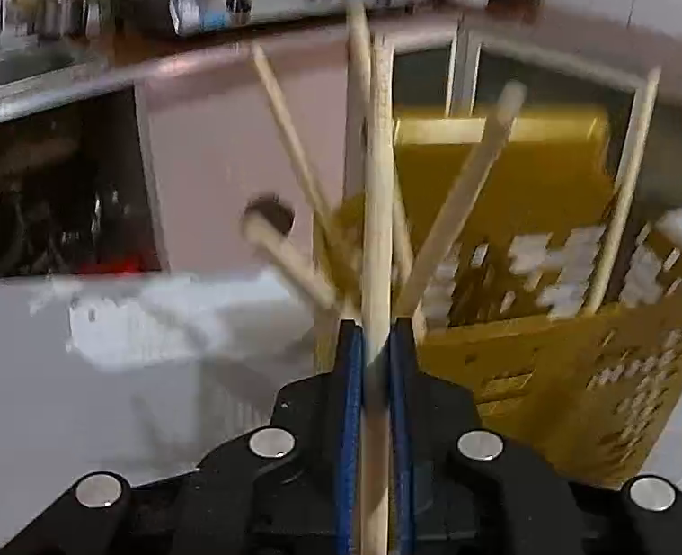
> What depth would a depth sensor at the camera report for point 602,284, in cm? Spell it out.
Twenty-three centimetres
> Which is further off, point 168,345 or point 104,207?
Point 104,207
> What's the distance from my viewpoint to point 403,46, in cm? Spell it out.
One hundred twenty-six centimetres
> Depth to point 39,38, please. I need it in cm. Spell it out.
One hundred five centimetres
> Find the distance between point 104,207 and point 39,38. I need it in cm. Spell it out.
Forty-three centimetres
